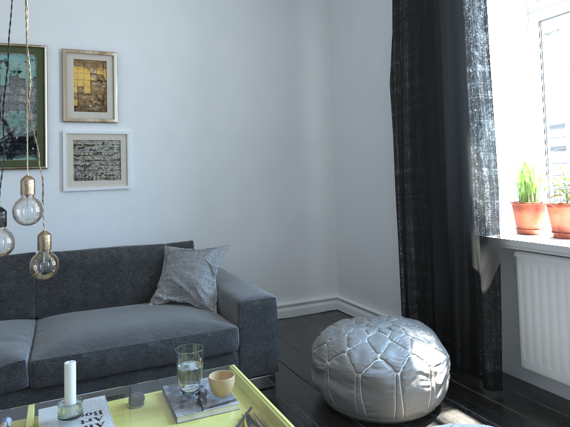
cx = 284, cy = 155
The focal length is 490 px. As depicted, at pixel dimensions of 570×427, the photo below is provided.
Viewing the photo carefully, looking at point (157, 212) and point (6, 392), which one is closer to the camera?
point (6, 392)

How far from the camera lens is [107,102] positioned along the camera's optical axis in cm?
341

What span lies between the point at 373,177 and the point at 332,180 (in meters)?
0.58

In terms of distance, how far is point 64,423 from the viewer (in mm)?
9778

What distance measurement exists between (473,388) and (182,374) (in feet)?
5.47

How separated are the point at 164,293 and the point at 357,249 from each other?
5.20 ft

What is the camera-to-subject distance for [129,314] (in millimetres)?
2707

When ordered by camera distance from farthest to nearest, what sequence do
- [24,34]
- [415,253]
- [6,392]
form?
[24,34]
[415,253]
[6,392]

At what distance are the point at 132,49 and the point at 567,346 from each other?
10.4ft

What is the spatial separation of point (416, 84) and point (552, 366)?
1.65m

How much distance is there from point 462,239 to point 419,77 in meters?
0.99

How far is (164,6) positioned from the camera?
363cm

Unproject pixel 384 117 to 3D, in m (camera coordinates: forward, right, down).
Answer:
(3.52, 0.71, -0.27)

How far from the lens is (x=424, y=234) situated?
115 inches

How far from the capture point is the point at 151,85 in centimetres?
355

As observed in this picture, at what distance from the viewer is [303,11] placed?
4.12 m

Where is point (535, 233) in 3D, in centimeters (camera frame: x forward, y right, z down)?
(265, 135, 42)

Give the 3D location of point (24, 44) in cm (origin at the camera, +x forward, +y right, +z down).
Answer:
(322, -171, -73)

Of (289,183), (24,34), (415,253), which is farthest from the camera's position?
(289,183)

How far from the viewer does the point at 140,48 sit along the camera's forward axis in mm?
3535

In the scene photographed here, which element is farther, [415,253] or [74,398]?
[415,253]

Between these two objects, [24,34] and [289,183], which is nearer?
[24,34]

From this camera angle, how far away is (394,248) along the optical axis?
3.42m
